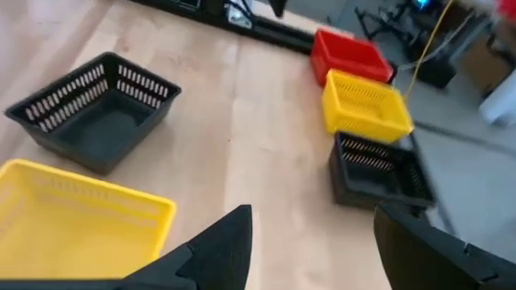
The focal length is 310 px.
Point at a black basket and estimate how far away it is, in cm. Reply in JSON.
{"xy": [95, 112], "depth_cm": 40.0}
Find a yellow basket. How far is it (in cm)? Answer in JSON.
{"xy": [67, 227], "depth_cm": 30.5}
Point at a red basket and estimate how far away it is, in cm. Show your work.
Position in the image: (346, 51)
Edge pixels: (310, 59), (380, 53)
Size in pixels = sqrt((380 - 310)**2 + (59 - 53)**2) = 70 px
Physical size ~ 15.8 cm
Depth = focal length * physical size / size in pixels = 310 * 15.8 / 70 = 70.0 cm
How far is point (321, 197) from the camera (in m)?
0.453
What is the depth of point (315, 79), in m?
0.643
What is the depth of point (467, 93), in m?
3.127
